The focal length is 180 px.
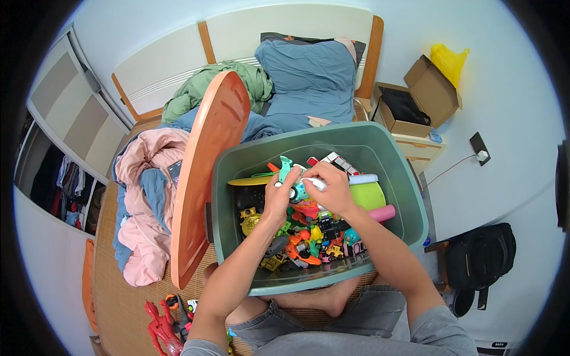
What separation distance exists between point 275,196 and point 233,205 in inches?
8.73

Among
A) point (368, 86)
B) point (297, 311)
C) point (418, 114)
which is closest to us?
point (297, 311)

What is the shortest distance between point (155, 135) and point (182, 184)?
1.473 feet

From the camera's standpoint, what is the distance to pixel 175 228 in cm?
27.7

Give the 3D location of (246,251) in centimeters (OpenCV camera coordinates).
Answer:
(-8.5, 12.4, 32.2)

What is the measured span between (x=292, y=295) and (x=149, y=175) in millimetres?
648

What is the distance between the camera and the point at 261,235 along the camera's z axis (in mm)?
332

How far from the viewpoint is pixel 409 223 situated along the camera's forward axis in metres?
0.416

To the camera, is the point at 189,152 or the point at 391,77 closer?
the point at 189,152

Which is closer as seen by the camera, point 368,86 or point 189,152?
point 189,152

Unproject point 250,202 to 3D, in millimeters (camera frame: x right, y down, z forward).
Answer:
(-115, 46, 496)

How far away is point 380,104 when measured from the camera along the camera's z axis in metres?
0.786

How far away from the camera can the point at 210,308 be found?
24.8 cm

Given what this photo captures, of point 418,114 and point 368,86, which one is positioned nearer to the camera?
point 418,114

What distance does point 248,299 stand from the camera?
44.7 centimetres

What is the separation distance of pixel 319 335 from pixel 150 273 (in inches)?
28.54

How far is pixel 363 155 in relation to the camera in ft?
1.944

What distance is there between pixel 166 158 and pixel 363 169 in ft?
2.409

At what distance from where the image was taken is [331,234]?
54.2 cm

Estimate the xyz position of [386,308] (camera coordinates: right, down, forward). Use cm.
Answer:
(29.0, 37.7, 41.4)

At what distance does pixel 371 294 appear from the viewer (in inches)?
18.45

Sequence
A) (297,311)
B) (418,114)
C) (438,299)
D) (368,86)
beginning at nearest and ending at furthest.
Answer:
(438,299)
(297,311)
(418,114)
(368,86)

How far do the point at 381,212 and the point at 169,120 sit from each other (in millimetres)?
1044
